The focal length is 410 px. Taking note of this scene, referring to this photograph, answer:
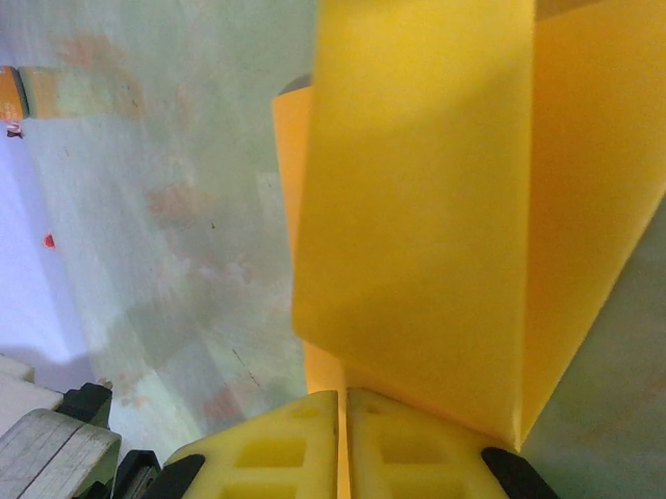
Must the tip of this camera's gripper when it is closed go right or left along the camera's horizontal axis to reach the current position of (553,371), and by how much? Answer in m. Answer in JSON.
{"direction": "right", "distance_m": 0.030}

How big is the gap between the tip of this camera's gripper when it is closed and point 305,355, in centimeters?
2.1

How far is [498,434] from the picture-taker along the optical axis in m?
0.07

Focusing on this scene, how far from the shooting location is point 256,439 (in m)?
0.07

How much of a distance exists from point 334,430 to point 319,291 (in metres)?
0.03

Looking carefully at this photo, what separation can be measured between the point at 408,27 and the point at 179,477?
0.245 ft

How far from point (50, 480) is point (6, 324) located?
65.6 cm

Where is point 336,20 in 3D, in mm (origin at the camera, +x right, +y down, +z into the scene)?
(0, -41, 71)

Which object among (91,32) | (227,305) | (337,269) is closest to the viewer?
(337,269)

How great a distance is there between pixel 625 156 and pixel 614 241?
1.0 centimetres

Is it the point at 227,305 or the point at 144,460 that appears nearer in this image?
the point at 227,305

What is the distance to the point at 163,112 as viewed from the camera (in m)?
0.15

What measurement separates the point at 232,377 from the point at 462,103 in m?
0.14

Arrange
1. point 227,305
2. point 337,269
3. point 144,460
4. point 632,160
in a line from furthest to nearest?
1. point 144,460
2. point 227,305
3. point 337,269
4. point 632,160

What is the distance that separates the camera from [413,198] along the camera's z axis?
0.219 feet

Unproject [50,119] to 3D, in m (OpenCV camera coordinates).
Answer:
(-0.241, -0.111, 0.338)

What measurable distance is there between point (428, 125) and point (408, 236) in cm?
1.9

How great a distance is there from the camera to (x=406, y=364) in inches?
3.03

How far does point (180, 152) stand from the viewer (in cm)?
14.4

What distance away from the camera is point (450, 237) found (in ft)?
0.21

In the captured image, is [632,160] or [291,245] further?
[291,245]

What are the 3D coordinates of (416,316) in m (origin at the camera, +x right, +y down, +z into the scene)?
(0.014, 0.012, 0.073)

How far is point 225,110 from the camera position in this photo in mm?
113

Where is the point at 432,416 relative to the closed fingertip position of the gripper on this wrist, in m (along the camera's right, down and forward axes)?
(0.016, -0.005, -0.018)

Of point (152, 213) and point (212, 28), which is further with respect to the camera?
point (152, 213)

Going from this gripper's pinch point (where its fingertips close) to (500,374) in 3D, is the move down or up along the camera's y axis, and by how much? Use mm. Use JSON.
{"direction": "up", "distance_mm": 17}

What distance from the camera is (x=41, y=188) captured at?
511 mm
